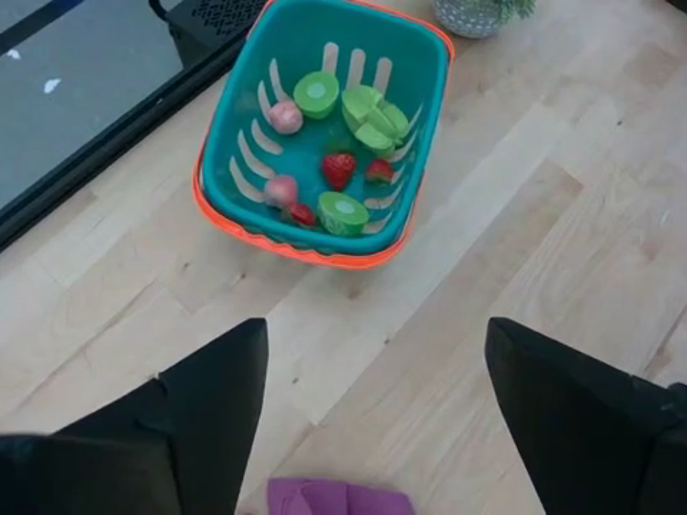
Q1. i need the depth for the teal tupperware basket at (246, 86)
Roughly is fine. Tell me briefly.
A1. Close to 38 centimetres.

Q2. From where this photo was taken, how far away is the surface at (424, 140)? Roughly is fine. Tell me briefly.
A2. Roughly 35 centimetres from the viewpoint.

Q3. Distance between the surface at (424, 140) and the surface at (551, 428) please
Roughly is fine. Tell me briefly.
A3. About 30 centimetres.

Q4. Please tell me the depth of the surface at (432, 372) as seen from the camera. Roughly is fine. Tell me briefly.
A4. About 40 centimetres from the camera.

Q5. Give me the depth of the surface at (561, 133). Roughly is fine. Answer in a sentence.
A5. That's 49 centimetres.

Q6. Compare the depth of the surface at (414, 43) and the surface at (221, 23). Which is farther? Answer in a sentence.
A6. The more distant is the surface at (221, 23).

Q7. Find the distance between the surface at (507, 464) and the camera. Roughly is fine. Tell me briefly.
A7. Approximately 38 centimetres.

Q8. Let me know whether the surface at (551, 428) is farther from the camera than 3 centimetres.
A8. Yes

